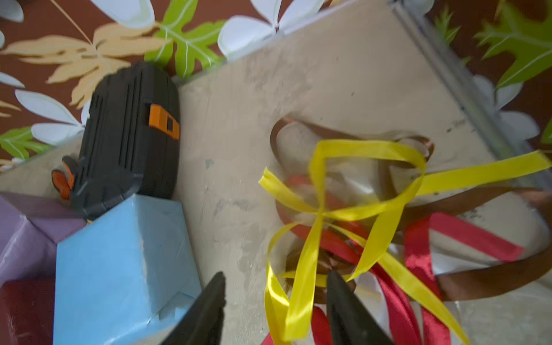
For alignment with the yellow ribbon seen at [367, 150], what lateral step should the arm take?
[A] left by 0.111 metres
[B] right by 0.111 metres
B
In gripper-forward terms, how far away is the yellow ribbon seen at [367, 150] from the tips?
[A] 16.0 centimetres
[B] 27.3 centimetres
A
